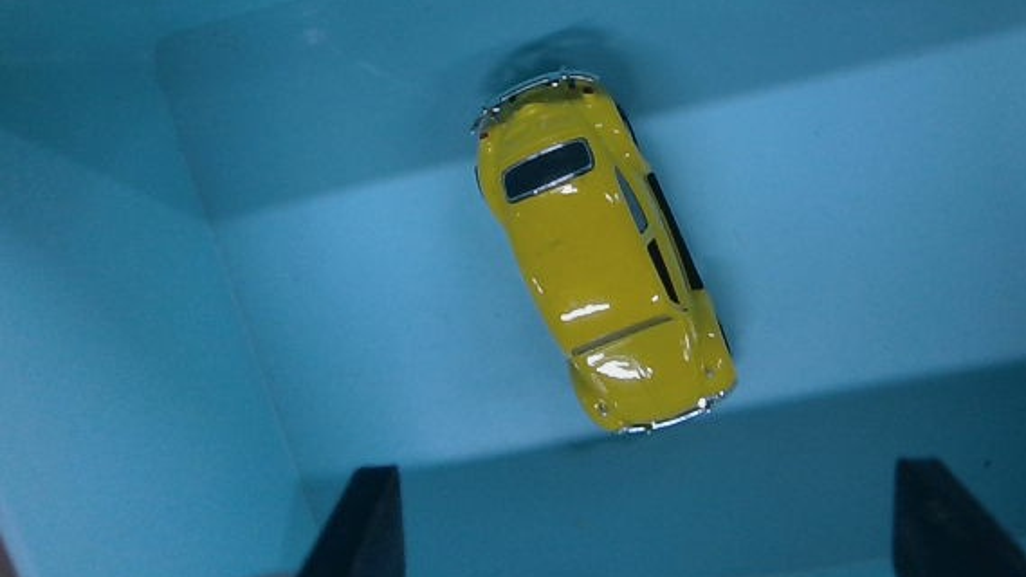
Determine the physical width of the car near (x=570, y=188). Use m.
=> 0.045
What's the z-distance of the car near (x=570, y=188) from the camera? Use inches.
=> 8.7
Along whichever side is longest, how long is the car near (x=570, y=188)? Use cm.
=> 10.8
